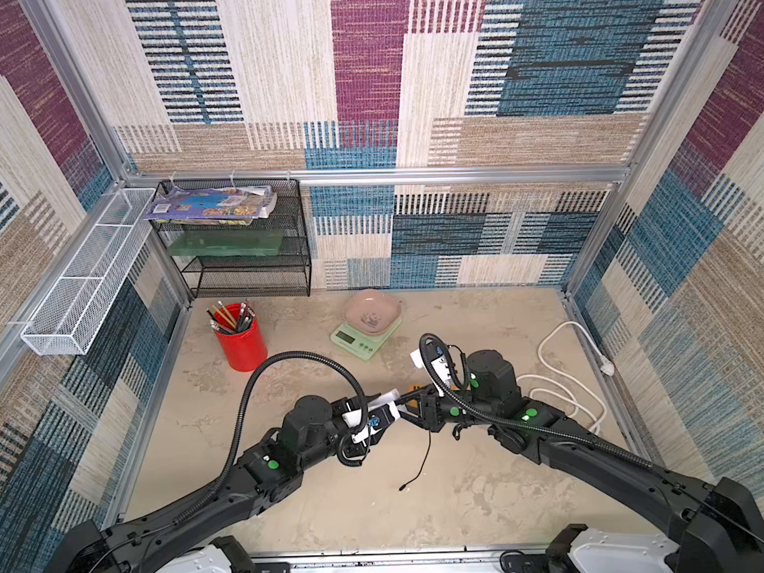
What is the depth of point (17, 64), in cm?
67.3
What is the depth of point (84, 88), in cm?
79.1
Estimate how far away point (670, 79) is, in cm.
81.6
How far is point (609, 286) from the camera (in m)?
1.08
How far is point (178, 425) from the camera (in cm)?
96.4
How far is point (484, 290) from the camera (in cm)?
123.8
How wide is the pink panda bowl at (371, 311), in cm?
15.7
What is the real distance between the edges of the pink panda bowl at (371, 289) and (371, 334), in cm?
13.5
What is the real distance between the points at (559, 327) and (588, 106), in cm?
54.7
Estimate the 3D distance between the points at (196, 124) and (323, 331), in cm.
58.1
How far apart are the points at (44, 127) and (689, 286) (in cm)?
127.6
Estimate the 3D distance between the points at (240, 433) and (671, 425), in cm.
90.5
